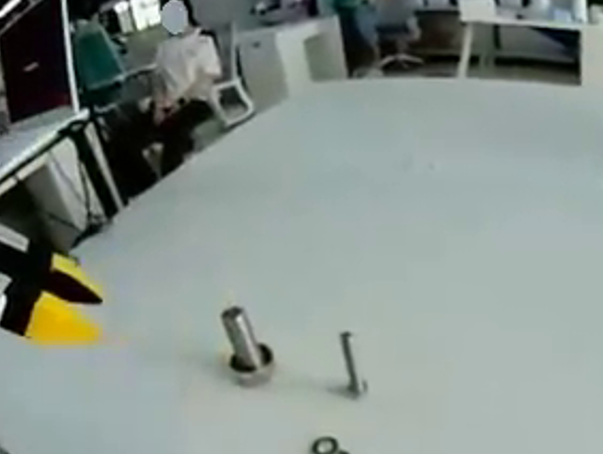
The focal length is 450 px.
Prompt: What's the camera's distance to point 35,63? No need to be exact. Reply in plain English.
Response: The estimated depth of point 35,63 from the camera is 73 centimeters.

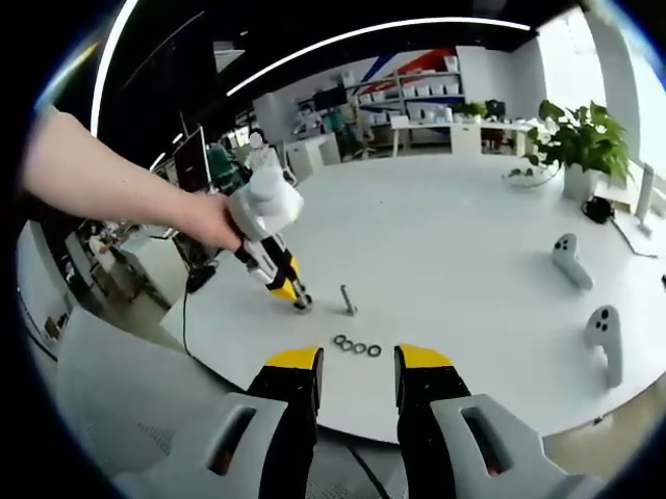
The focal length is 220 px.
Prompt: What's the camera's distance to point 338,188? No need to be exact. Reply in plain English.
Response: The estimated depth of point 338,188 from the camera is 86 centimeters.

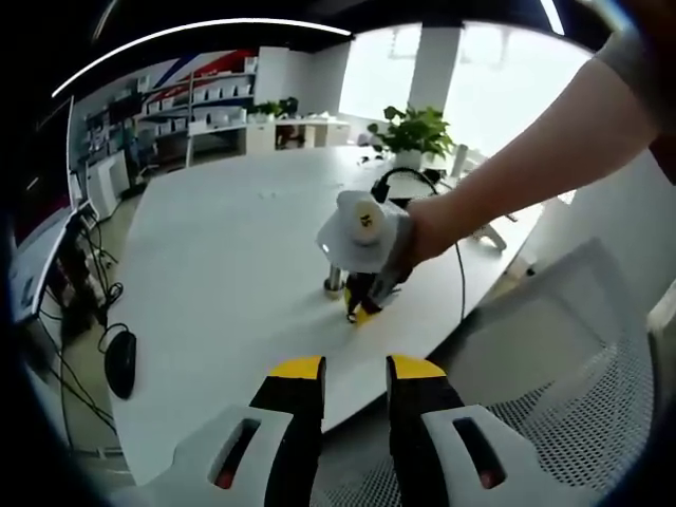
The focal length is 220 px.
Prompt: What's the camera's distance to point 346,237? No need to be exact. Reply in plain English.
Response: The estimated depth of point 346,237 from the camera is 20 centimeters.

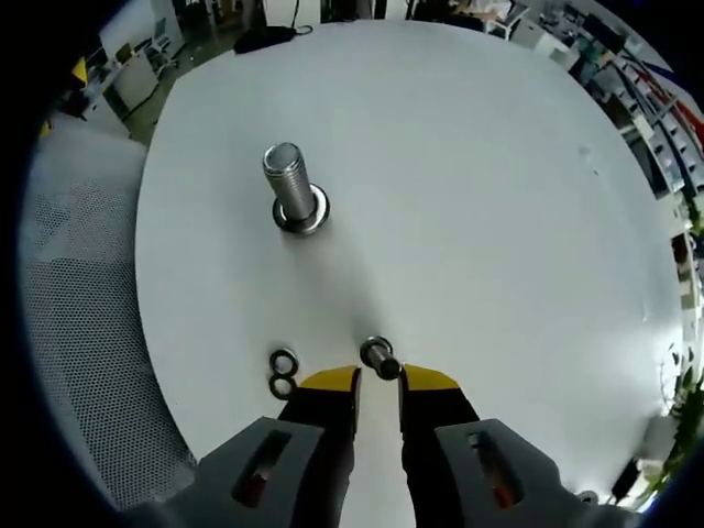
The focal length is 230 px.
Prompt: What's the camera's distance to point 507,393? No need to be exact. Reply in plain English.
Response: The estimated depth of point 507,393 from the camera is 13 centimeters.

